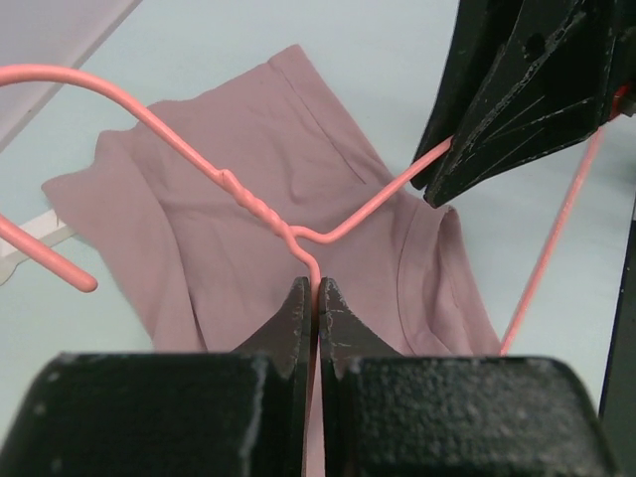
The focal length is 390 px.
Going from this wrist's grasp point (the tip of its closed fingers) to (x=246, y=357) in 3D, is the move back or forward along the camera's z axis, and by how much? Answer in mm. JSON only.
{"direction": "back", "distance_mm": 114}

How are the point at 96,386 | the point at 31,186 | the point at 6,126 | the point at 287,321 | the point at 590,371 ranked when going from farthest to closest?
the point at 6,126 → the point at 31,186 → the point at 590,371 → the point at 287,321 → the point at 96,386

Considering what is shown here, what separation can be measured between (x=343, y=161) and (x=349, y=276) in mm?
136

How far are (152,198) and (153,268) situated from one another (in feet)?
0.280

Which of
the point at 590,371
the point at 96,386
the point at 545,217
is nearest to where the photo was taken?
the point at 96,386

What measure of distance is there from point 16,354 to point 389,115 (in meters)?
0.460

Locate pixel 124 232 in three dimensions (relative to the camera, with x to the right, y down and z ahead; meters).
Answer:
(-0.212, -0.010, 0.415)

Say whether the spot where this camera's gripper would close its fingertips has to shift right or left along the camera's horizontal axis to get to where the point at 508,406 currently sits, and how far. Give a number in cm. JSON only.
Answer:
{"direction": "right", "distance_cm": 1.7}

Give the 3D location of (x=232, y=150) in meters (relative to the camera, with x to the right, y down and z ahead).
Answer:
(-0.104, -0.106, 0.450)

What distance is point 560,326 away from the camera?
1.135 feet

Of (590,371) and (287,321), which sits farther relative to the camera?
(590,371)

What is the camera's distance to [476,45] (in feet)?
0.527

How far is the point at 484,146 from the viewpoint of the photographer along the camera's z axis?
0.178 metres

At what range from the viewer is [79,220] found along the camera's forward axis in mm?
416

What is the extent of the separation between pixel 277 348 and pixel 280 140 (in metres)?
0.396

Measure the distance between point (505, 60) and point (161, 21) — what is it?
571mm

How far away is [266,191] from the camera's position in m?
0.423

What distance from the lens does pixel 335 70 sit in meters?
0.491

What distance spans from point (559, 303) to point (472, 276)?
81mm

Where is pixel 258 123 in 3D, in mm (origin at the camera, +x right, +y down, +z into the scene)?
(-75, -141, 464)

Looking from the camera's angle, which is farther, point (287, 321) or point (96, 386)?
point (287, 321)

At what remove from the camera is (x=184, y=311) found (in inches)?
14.69

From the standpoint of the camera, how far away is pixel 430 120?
0.613ft

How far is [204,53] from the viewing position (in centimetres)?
52.4

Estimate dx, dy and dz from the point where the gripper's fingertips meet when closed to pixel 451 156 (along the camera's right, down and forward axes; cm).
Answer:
(6.3, -5.7, 3.1)

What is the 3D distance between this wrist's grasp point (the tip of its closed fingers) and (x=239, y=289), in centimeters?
24.3
